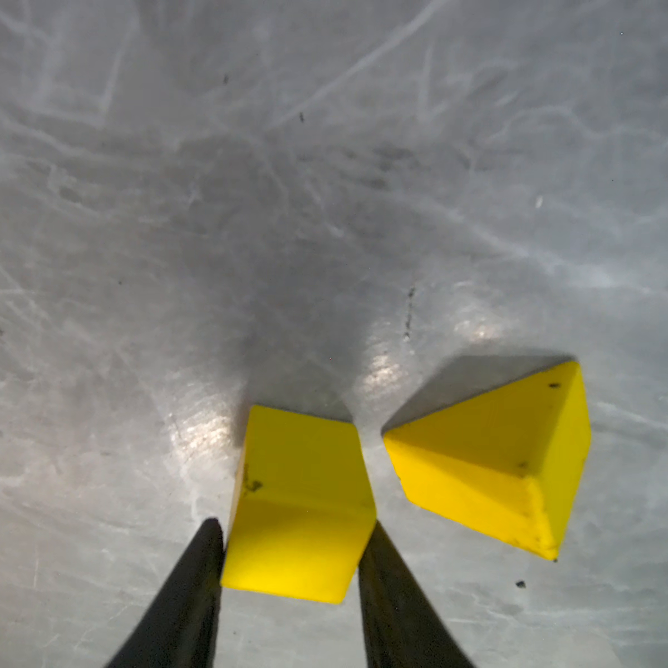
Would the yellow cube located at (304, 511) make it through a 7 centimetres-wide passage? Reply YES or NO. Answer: YES
